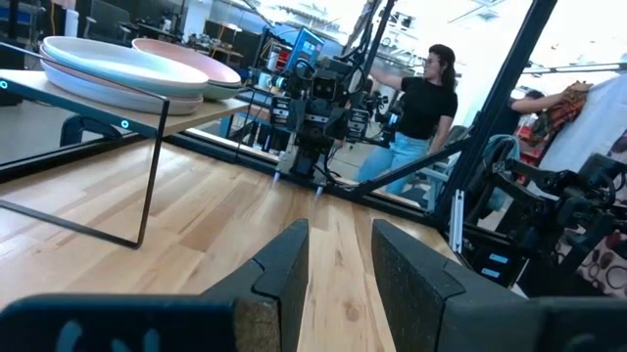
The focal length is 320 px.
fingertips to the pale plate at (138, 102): left by 0.212 m, up by 0.015 m, forward by 0.267 m
